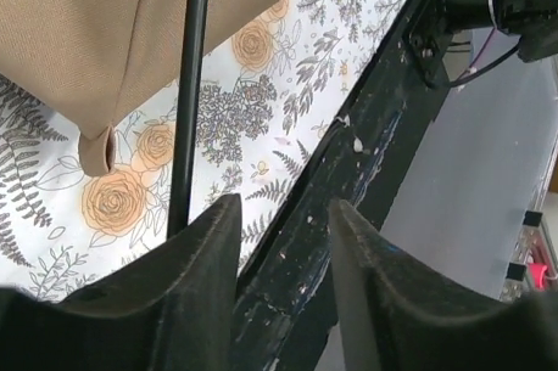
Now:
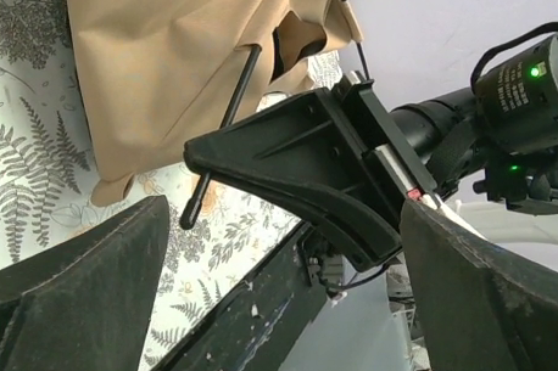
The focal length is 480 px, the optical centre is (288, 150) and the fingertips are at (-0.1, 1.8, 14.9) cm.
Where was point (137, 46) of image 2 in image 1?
out of view
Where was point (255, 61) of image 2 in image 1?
out of view
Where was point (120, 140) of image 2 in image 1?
[65, 100]
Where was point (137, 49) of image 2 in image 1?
out of view
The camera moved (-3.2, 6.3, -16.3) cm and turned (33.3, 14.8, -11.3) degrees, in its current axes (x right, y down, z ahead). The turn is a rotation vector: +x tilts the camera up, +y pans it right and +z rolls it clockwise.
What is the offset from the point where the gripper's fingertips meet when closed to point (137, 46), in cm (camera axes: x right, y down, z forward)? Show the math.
Match in image 1: out of view, so can't triangulate
Depth ≈ 30.7 cm
Right of the camera ≈ -9.8 cm
Down from the camera ≈ -6.7 cm
From the fingertips = (right, down, depth) - fingertips = (-9.8, -6.7, 30.7) - (-0.1, 1.8, 14.9) = (-9.7, -8.5, 15.8) cm
Between the fingers? no
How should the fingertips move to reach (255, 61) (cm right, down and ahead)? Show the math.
Match in image 1: out of view, so can't triangulate
Depth ≈ 32.1 cm
Right of the camera = (x - centre x) * depth / focal length = (255 - 288) * 32.1 / 480 = -2.2 cm
Down from the camera = (y - centre y) * depth / focal length = (61 - 150) * 32.1 / 480 = -6.0 cm
From the fingertips = (right, down, depth) - fingertips = (-2.2, -6.0, 32.1) - (-0.1, 1.8, 14.9) = (-2.1, -7.8, 17.2) cm
Between the fingers? no
